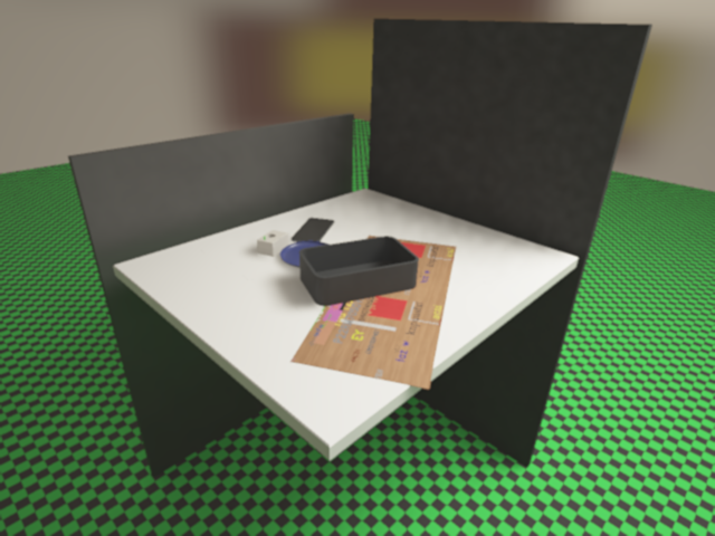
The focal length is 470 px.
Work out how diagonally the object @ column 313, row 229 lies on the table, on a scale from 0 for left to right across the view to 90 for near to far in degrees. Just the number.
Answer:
76
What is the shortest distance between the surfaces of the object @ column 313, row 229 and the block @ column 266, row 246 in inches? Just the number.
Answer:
1.1
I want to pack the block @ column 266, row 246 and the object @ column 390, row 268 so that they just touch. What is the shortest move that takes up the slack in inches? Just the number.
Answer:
4.7
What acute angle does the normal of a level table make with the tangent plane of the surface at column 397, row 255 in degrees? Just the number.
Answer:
0
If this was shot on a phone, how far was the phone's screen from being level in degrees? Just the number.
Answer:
62
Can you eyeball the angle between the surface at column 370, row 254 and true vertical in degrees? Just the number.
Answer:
0
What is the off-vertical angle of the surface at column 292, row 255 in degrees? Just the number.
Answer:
87
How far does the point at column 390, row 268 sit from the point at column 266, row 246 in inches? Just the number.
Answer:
13.2
